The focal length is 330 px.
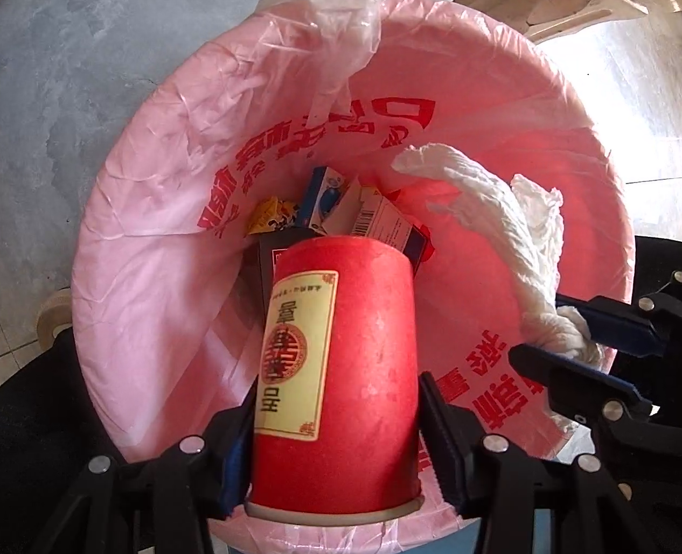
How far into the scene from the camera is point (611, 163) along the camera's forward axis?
109 mm

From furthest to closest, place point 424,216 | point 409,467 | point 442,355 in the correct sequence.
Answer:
point 424,216 → point 442,355 → point 409,467

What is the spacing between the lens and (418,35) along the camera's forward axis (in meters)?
0.088

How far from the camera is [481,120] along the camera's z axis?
14.4cm

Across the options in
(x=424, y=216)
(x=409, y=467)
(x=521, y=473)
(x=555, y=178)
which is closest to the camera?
(x=521, y=473)

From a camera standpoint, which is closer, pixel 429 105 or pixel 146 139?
pixel 146 139

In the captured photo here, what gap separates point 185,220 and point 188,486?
104mm

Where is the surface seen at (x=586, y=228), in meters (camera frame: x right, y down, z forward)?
(0.133, -0.029, 0.143)

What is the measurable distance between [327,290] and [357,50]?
7.7cm

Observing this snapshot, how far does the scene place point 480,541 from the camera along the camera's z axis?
1.76 inches

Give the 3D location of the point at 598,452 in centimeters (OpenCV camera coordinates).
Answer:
(7.9, 5.2, 6.7)

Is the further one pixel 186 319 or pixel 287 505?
pixel 186 319

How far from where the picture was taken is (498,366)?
8.39 inches

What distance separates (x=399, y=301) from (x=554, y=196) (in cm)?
8.1

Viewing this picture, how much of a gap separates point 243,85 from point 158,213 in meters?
0.051

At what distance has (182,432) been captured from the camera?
0.121 metres

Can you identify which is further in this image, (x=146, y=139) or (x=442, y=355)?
(x=442, y=355)

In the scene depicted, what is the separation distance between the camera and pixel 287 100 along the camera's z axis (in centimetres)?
12.0

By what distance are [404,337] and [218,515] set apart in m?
0.073

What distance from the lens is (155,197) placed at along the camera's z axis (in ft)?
0.305

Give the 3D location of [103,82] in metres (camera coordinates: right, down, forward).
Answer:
(-0.277, -0.235, 0.263)

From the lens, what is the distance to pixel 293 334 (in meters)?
0.092

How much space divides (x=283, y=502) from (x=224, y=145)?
0.416 ft
